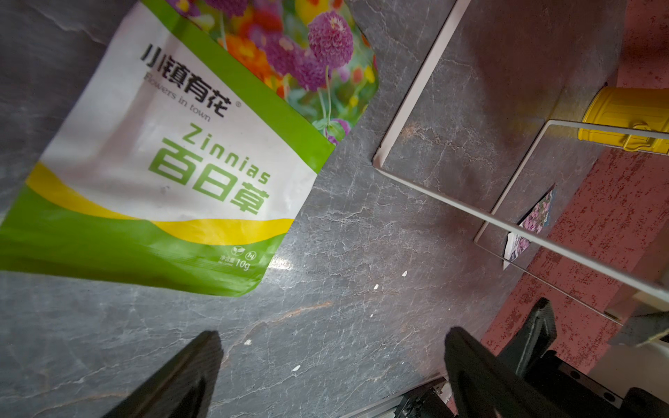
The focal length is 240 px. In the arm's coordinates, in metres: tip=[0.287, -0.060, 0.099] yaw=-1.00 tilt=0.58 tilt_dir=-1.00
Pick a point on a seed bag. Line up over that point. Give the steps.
Seed bag: at (163, 195)
Where the gripper would land: (265, 238)
Offset right in the image ≈ -0.046 m
Offset up in the image ≈ 0.041 m
Image right, in the arm's axes = (cos(yaw), sin(yaw)) = (cos(-1.00), sin(-1.00)) = (0.540, -0.841)
Image up, in the arm's axes = (-sin(yaw), cos(yaw)) = (0.841, 0.540)
Move = offset right × image right + offset up × image up = -0.046 × (0.540, -0.841) + 0.041 × (0.841, 0.540) = (0.010, 0.061) m
Target = tip + move = (0.287, -0.060) + (0.010, 0.061) = (0.297, 0.001) m
Length of the move = √(0.010² + 0.061²) = 0.062 m
Lined up before the move (within 0.02 m)? 0.062 ≥ 0.02, so no
